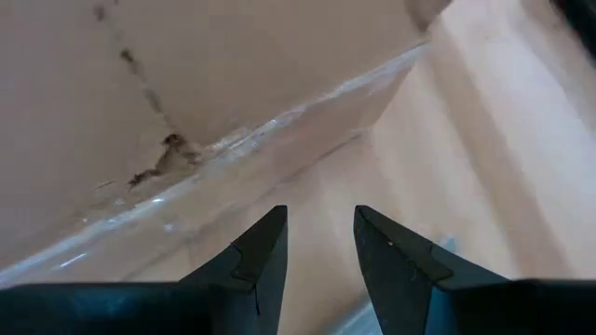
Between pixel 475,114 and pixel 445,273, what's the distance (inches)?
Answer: 7.5 inches.
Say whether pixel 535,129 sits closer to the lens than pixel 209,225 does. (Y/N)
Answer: N.
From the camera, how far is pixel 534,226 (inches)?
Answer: 7.5 inches.
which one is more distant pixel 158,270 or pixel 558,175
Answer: Pixel 558,175.
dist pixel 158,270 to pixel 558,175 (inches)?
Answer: 10.4 inches.
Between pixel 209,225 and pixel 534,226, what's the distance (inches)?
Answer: 8.0 inches.
